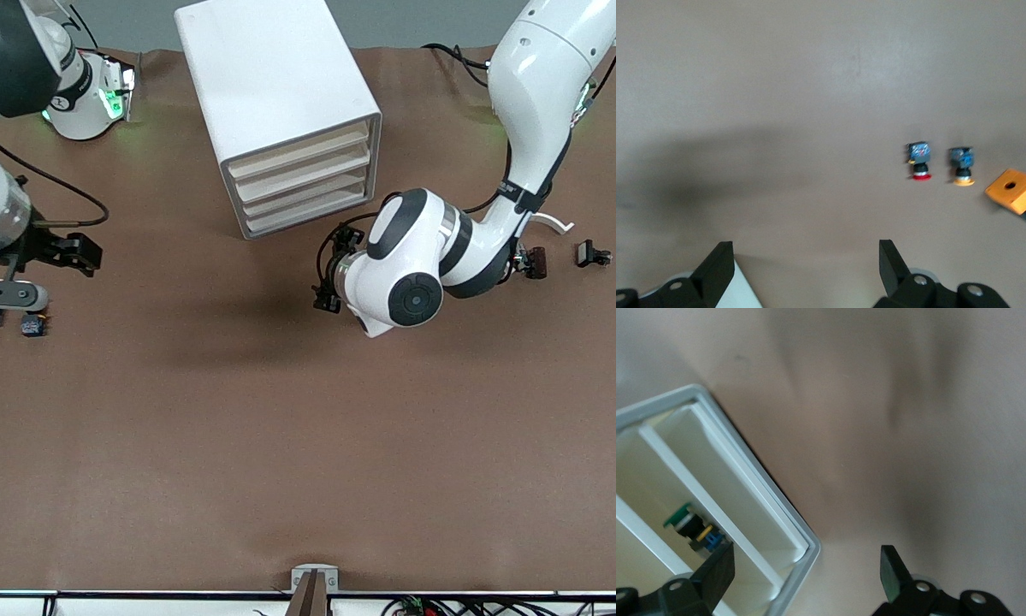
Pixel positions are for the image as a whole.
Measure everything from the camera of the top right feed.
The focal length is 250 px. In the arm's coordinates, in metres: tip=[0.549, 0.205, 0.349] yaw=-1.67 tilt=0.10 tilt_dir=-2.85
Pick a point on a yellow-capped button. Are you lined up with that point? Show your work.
Yellow-capped button: pixel (962, 165)
Spot straight below the gripper: (809, 149)
Error right in the picture ≈ 0.311 m
Error up in the picture ≈ -0.034 m
Picture right, in the arm's axes = (cos(yaw), sin(yaw)) = (cos(-1.67), sin(-1.67)) = (-0.099, -0.995)
Picture up, in the arm's axes = (-sin(yaw), cos(yaw)) = (0.995, -0.099)
Move = error right × picture right + error up × picture up = 0.311 × (-0.099, -0.995) + (-0.034) × (0.995, -0.099) = (-0.065, -0.306) m
Goal = tip + move = (0.549, 0.205) + (-0.065, -0.306) = (0.484, -0.101) m
Distance to move = √((-0.065)² + (-0.306)²) = 0.313 m
Lined up (within 0.02 m)? 0.313 ≥ 0.02, so no
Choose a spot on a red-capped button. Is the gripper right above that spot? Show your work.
Red-capped button: pixel (919, 160)
Spot straight below the gripper: (809, 149)
Error right in the picture ≈ 0.222 m
Error up in the picture ≈ -0.023 m
Picture right, in the arm's axes = (cos(yaw), sin(yaw)) = (cos(-1.67), sin(-1.67)) = (-0.099, -0.995)
Picture up, in the arm's axes = (-sin(yaw), cos(yaw)) = (0.995, -0.099)
Move = error right × picture right + error up × picture up = 0.222 × (-0.099, -0.995) + (-0.023) × (0.995, -0.099) = (-0.045, -0.219) m
Goal = tip + move = (0.549, 0.205) + (-0.045, -0.219) = (0.504, -0.014) m
Distance to move = √((-0.045)² + (-0.219)²) = 0.224 m
Lined up (within 0.02 m)? 0.224 ≥ 0.02, so no
